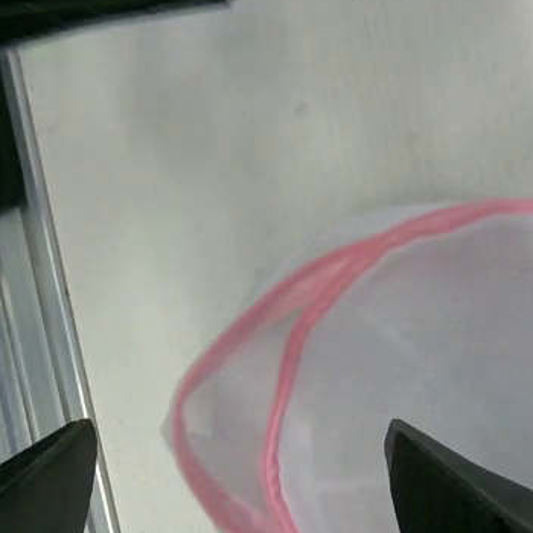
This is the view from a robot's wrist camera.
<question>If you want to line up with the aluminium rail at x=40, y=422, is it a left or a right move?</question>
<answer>Left, that's it.</answer>
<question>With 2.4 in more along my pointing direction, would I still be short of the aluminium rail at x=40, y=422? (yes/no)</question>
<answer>yes</answer>
